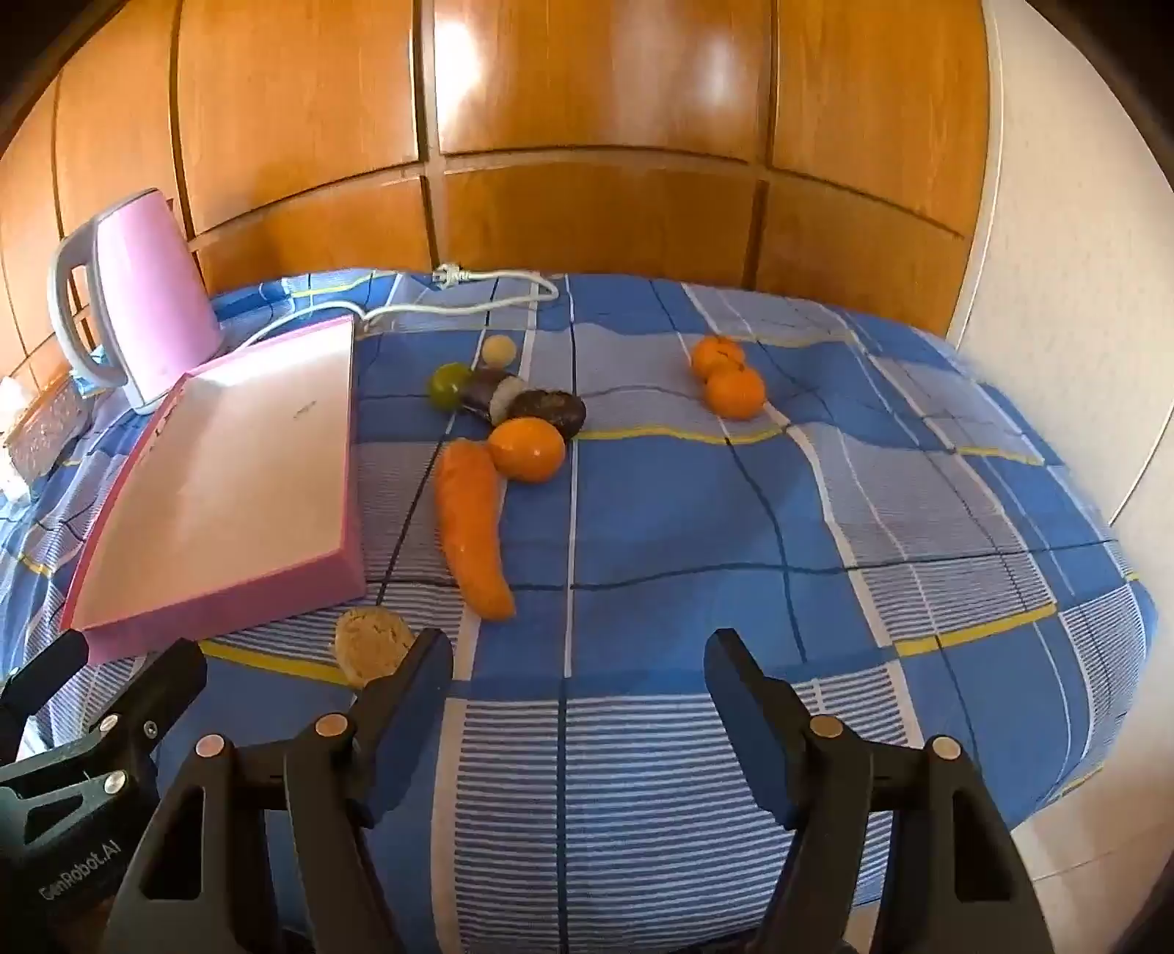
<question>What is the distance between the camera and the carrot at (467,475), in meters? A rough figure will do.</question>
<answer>0.20m</answer>
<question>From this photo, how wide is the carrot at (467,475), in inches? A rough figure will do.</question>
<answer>1in</answer>
